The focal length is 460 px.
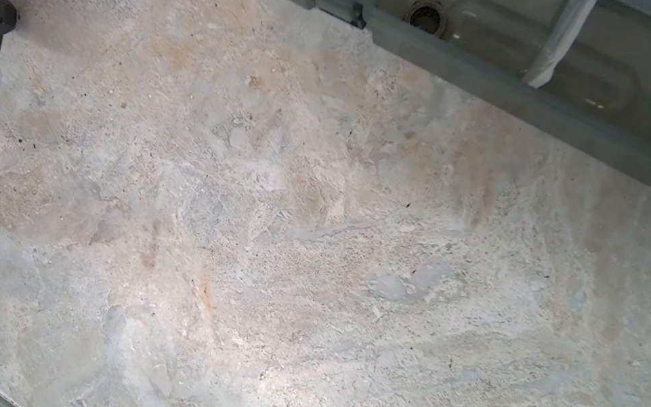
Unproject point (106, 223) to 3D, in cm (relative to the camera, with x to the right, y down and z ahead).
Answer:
(-14.6, 1.3, 28.0)

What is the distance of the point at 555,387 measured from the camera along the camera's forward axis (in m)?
0.254

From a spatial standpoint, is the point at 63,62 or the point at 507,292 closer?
the point at 507,292

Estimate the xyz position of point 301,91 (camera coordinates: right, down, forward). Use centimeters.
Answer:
(-1.6, -5.9, 26.8)

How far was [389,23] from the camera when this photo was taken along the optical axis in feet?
0.700

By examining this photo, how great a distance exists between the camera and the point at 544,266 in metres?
0.255

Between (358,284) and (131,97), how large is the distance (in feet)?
0.586

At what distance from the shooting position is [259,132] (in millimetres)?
270

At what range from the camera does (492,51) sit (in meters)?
0.256

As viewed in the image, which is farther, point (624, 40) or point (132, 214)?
point (132, 214)

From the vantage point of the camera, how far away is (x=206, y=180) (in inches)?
10.77

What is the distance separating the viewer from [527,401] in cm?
25.5

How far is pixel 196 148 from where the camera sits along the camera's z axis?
10.79 inches

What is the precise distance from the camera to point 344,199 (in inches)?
10.45

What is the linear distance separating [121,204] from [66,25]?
0.386 feet

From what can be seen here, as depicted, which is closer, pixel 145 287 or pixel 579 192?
pixel 579 192

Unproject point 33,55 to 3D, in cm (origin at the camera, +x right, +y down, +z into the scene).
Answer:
(-19.9, -9.4, 28.6)

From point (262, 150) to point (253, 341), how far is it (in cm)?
10.8

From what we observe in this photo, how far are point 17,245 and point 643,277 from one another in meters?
0.369

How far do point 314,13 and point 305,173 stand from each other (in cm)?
8.5

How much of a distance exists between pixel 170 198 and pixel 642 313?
0.851 ft
